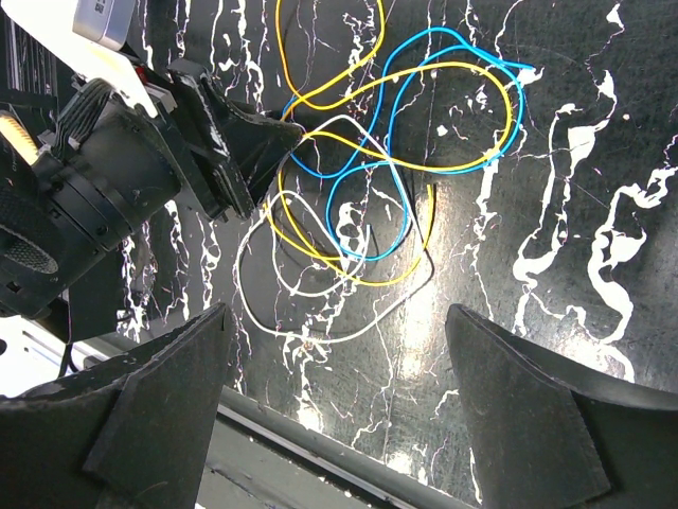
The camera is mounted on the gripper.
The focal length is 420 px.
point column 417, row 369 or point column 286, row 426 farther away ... Point column 286, row 426.
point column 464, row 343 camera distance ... 127 millimeters.
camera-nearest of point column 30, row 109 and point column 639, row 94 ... Point column 639, row 94.
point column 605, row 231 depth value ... 226 millimeters.
